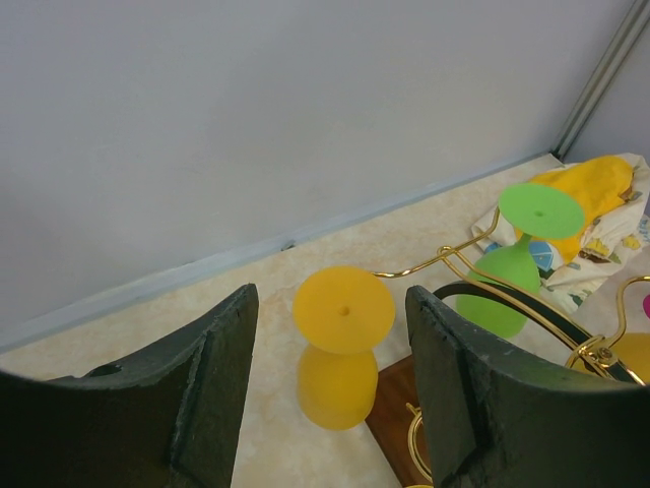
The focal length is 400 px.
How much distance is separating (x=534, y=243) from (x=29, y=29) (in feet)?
2.088

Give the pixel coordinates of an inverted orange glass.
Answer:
[343,341]

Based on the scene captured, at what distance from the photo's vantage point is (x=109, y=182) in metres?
0.460

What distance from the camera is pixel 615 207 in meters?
0.652

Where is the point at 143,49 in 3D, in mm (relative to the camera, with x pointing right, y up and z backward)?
(-178, 187, -376)

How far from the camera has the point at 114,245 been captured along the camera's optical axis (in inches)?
20.70

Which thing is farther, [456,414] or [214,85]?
[214,85]

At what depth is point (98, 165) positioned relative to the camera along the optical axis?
1.437 ft

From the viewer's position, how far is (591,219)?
2.108 ft

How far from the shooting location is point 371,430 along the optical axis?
47.4 cm

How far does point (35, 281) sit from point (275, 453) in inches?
14.78

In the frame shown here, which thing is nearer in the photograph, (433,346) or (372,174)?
(433,346)

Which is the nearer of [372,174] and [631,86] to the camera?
[372,174]

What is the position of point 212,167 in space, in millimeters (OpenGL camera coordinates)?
(-152, 100, -513)

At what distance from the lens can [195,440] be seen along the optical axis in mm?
84

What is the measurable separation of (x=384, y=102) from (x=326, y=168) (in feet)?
0.417

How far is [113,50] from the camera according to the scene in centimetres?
36.5

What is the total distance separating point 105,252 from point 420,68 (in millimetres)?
499
